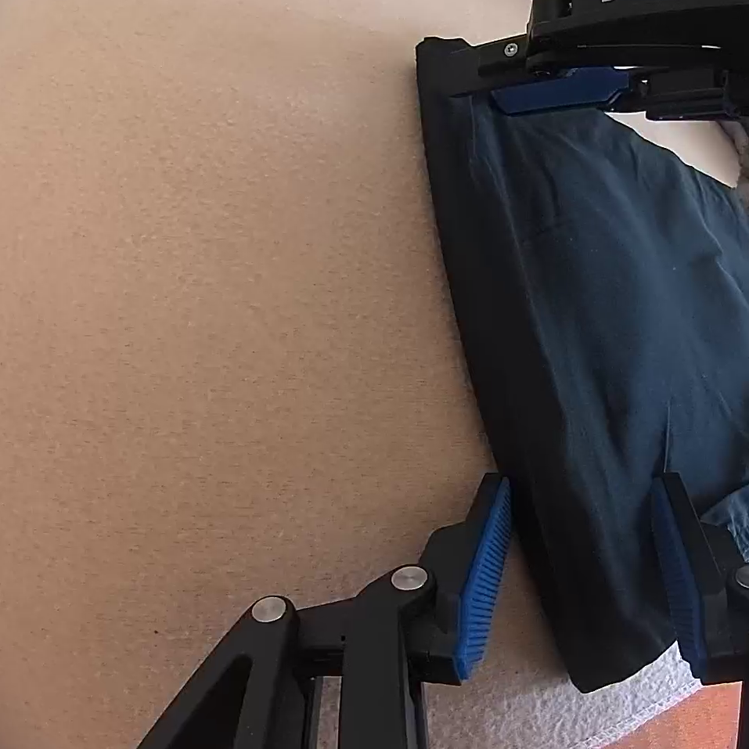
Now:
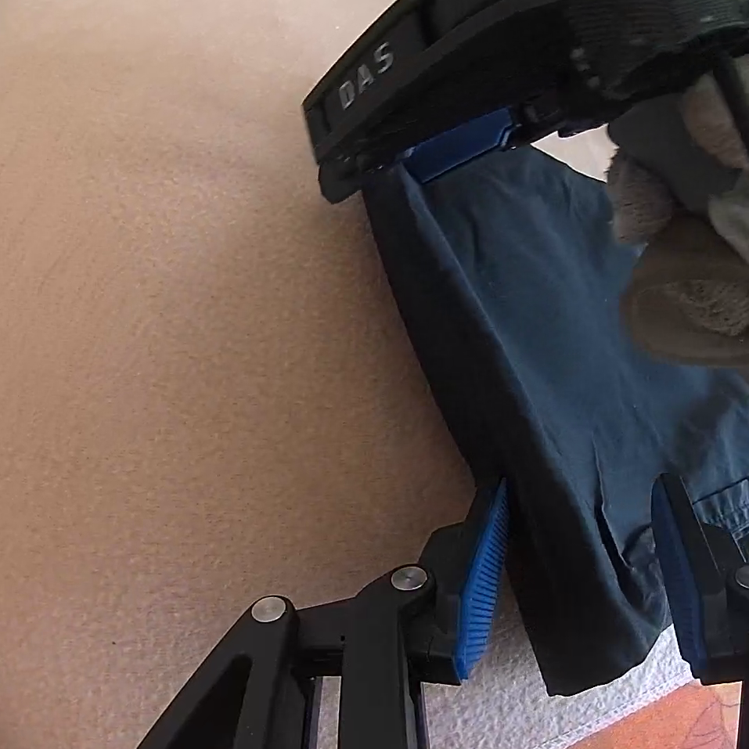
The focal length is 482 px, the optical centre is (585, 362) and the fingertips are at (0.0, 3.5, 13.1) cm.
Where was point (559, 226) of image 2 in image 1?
[629, 191]
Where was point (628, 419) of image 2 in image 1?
[699, 390]
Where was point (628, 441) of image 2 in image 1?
[700, 412]
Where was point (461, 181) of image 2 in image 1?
[531, 132]
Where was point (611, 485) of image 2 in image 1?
[679, 460]
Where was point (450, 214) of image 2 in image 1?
[525, 163]
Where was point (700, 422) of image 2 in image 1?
out of view
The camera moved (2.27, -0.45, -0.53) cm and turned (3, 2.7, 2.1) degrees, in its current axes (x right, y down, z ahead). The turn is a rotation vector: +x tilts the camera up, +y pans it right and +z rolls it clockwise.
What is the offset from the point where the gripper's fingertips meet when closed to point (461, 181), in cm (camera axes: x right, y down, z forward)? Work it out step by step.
In image 1: (531, 132)
Lens distortion: too large to triangulate
Estimated depth ≈ 20.6 cm
Right of the camera ≈ -5.7 cm
Down from the camera ≈ -8.4 cm
Offset = (right, down, depth) - fingertips = (-5.7, -8.4, 20.6) - (0.0, 3.5, 13.1) = (-5.7, -11.9, 7.5) cm
Would closing now pinch that exact spot? no
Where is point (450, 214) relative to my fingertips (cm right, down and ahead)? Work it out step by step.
In image 1: (525, 163)
Lens distortion: too large to triangulate
Estimated depth ≈ 19.3 cm
Right of the camera ≈ -5.8 cm
Down from the camera ≈ -6.3 cm
Offset = (right, down, depth) - fingertips = (-5.8, -6.3, 19.3) - (0.0, 3.5, 13.1) = (-5.8, -9.8, 6.2) cm
Would closing now pinch that exact spot? no
